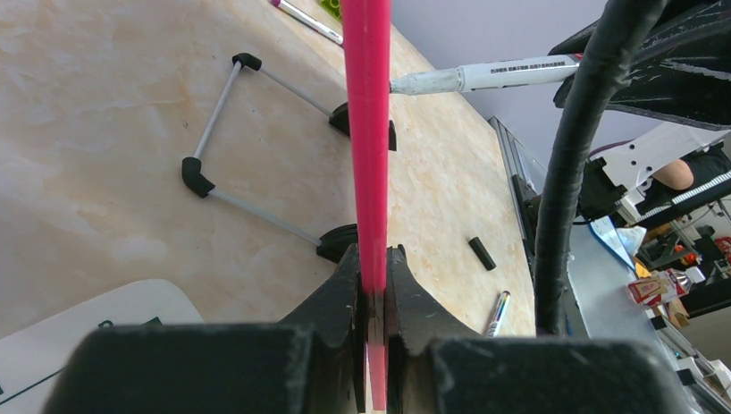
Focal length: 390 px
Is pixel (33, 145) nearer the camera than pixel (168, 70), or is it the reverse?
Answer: Pixel (33, 145)
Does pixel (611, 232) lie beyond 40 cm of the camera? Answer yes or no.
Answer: Yes
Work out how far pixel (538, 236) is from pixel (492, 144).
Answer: 70.7 cm
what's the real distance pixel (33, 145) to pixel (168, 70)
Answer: 11.0 cm
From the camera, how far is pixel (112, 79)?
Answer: 23.4 cm
